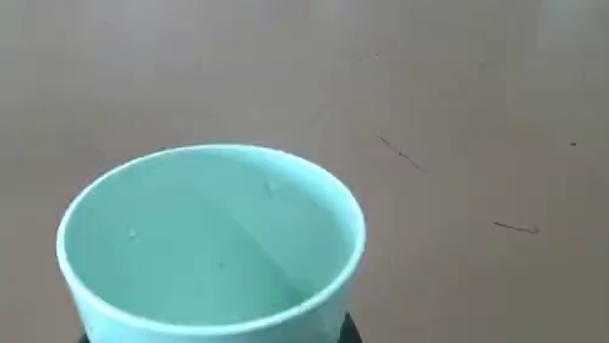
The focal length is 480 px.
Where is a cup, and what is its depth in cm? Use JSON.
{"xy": [209, 258], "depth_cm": 15.1}
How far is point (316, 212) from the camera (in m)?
0.129
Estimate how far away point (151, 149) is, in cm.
28.4
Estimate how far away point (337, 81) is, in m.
0.353
